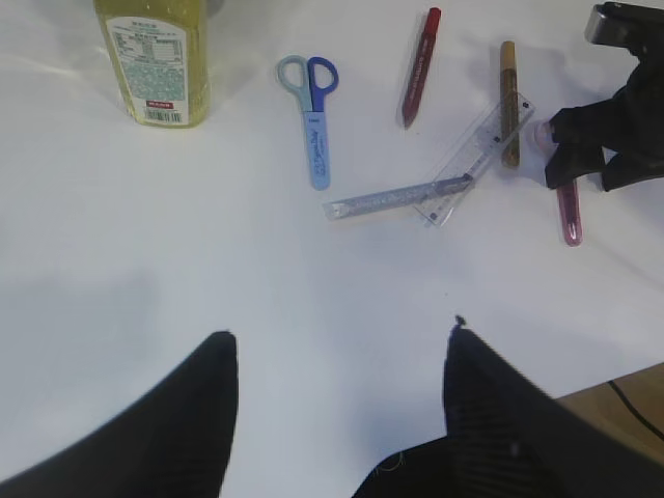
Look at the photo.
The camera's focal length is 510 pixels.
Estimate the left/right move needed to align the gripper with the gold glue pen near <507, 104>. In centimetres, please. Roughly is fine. Roughly 16 cm right for the gold glue pen near <507, 104>.
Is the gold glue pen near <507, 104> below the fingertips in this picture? No.
